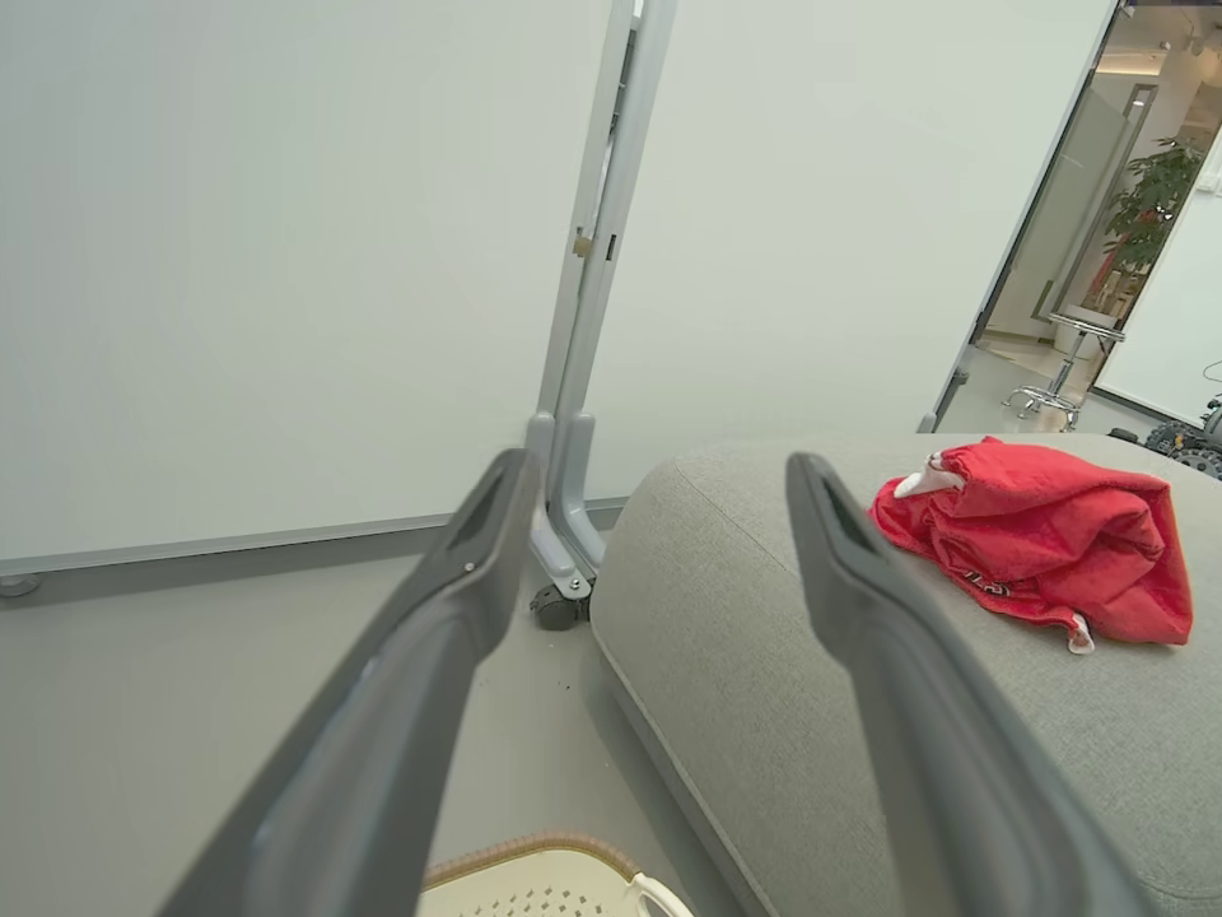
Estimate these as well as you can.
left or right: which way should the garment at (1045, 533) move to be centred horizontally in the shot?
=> left
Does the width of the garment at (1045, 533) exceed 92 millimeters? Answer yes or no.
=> yes
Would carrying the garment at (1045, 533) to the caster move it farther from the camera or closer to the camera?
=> farther
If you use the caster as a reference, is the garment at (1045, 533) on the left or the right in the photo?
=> right
